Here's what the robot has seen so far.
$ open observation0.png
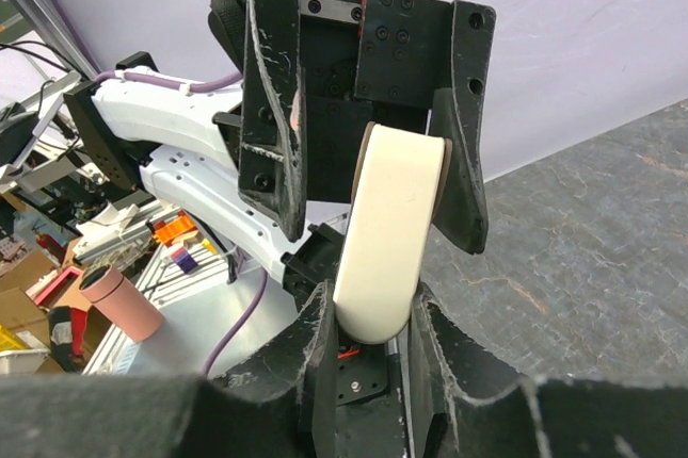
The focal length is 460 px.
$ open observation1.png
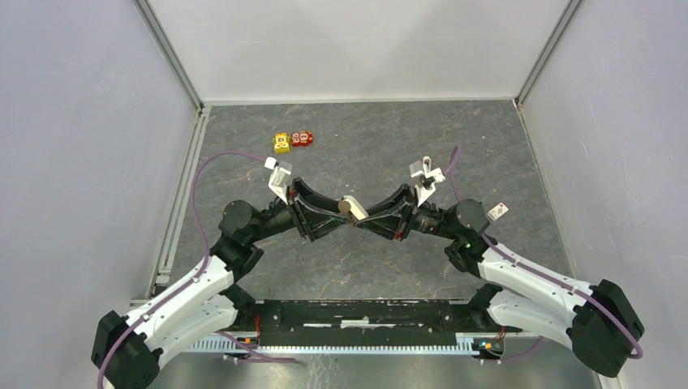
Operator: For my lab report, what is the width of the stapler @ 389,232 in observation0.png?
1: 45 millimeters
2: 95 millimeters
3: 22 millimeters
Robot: 3
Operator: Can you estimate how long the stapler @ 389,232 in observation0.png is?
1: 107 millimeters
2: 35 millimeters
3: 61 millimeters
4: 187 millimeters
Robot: 3
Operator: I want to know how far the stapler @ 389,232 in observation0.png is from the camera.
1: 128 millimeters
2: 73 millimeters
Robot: 1
